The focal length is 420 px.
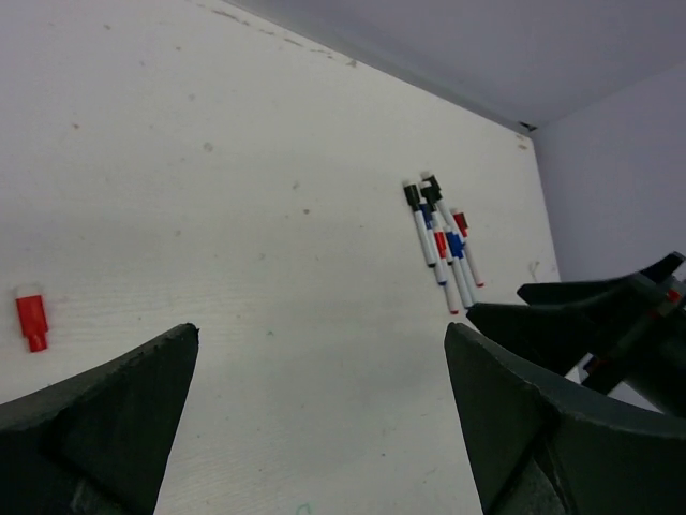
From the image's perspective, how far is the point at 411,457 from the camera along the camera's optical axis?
1.422 ft

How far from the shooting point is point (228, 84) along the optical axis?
1.268ft

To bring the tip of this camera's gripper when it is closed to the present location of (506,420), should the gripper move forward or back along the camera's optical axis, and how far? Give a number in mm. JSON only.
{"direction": "back", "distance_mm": 52}

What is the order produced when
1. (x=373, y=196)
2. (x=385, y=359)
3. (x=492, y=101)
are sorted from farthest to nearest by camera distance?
(x=492, y=101)
(x=373, y=196)
(x=385, y=359)

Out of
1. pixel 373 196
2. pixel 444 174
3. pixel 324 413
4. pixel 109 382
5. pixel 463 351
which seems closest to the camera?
pixel 109 382

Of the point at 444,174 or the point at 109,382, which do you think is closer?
the point at 109,382

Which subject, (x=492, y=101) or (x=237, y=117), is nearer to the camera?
(x=237, y=117)

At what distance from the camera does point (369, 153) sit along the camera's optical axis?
49.0 centimetres

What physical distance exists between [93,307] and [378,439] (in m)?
0.282

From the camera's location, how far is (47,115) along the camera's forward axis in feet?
0.943

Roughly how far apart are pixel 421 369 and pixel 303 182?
0.798 ft

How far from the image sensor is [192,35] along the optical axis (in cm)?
37.3

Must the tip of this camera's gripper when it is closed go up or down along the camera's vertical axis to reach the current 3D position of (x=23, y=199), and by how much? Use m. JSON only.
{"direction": "up", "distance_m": 0.064}

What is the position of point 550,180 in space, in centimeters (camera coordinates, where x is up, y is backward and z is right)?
(15.5, -80.8, 39.0)

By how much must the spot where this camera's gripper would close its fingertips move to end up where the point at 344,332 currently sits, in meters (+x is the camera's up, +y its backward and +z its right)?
(-0.046, -0.264, 0.003)

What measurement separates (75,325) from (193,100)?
0.207 m

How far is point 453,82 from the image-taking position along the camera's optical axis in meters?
0.629

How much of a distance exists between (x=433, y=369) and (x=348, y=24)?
0.414 meters

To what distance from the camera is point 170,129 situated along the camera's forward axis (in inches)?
13.46

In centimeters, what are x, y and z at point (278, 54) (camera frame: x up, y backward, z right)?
(21.5, -43.3, -7.5)

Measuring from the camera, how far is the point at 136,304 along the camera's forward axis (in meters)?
0.299

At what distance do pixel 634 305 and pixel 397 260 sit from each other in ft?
0.866

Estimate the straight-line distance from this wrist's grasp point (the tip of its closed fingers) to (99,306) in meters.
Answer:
0.212

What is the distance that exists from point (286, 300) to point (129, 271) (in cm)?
13.2

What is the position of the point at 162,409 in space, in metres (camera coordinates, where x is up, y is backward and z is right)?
(-0.043, -0.119, -0.054)

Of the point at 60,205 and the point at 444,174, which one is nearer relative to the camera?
the point at 60,205

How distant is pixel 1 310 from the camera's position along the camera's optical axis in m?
0.250
